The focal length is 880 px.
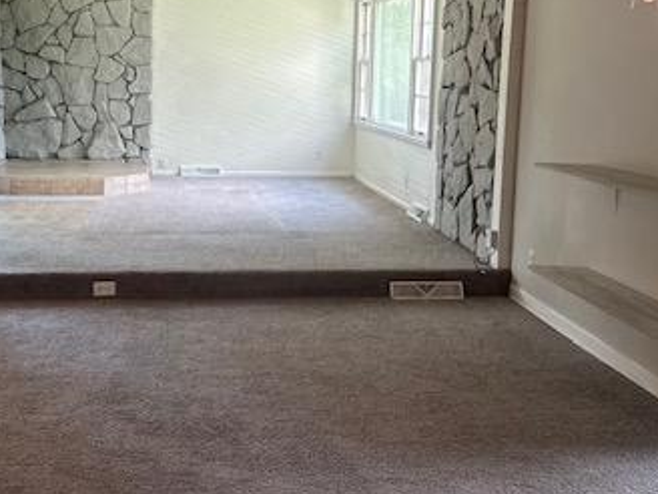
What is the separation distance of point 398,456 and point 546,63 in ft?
8.71

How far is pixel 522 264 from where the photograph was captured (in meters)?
5.31

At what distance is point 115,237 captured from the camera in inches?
236

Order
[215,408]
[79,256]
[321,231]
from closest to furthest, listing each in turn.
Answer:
[215,408], [79,256], [321,231]

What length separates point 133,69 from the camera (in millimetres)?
8957

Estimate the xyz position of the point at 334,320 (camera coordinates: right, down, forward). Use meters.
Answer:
(0.02, 0.39, 4.80)

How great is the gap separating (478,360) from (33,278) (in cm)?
251

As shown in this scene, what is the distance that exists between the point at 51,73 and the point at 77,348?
17.4ft

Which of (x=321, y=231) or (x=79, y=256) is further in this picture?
(x=321, y=231)

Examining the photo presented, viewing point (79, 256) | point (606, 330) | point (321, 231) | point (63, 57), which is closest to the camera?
point (606, 330)

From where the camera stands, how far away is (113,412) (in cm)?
345

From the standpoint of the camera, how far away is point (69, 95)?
28.9 ft

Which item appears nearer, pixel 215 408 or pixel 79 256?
pixel 215 408

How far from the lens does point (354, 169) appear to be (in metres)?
9.69

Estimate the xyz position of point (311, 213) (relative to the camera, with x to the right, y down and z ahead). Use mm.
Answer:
(-143, -278, 7277)

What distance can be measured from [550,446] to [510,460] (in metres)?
0.22

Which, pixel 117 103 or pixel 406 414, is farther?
pixel 117 103

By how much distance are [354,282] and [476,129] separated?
1.44m

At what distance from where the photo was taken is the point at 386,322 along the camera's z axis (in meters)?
4.80

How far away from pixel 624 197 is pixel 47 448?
269 centimetres

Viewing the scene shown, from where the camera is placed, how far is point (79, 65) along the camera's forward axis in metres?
8.76

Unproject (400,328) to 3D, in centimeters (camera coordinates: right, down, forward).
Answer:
(37, 42, 470)

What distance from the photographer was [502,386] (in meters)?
3.91
